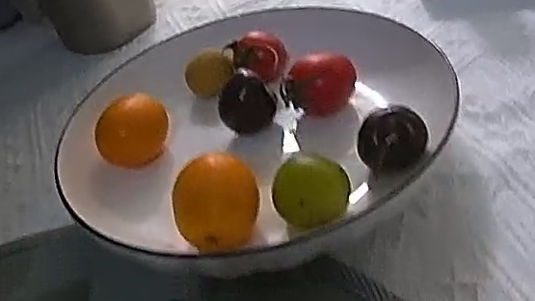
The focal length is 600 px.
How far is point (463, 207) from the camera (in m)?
0.23
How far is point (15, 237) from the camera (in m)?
0.27
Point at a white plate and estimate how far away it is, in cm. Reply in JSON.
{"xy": [126, 207], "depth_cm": 24.9}
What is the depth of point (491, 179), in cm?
23.3
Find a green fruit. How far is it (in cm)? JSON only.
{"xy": [308, 181], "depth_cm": 20.9}
